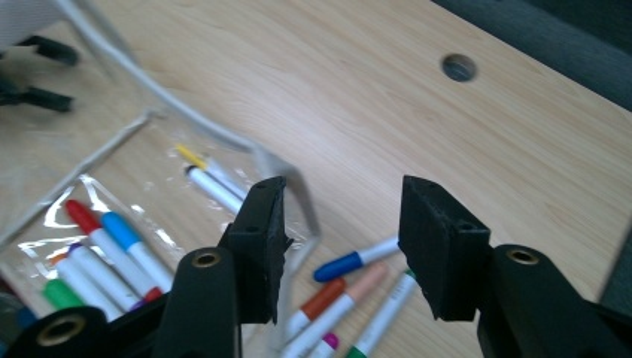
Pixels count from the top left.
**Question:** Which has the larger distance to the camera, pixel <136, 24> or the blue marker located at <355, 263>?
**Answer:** pixel <136, 24>

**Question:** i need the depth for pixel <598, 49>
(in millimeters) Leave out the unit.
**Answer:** 1315

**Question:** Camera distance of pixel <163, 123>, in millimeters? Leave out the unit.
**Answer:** 370

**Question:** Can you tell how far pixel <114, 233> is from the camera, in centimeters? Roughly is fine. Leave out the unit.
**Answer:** 30

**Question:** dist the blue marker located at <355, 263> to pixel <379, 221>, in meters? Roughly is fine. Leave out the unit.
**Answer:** 0.06

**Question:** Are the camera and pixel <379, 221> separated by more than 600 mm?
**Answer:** No.

